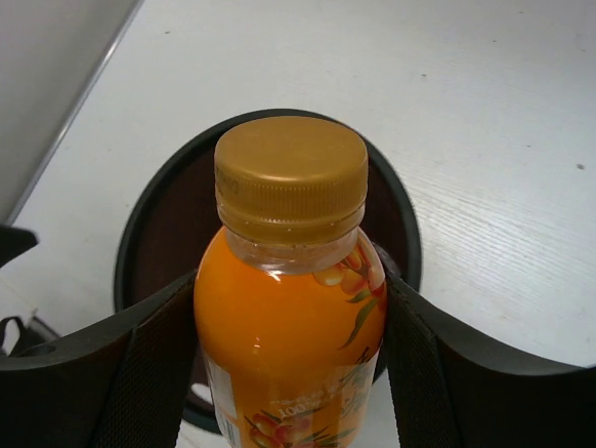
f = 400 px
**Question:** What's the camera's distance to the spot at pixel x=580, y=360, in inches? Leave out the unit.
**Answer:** 14.7

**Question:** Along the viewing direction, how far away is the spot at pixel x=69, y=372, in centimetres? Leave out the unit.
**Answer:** 6.6

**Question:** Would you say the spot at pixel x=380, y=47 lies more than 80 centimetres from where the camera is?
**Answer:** No

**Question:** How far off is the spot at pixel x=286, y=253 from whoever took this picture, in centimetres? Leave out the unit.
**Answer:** 10.0

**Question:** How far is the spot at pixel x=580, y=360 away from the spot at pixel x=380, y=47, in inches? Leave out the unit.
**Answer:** 16.9

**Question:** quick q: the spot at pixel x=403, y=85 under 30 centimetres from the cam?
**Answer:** No

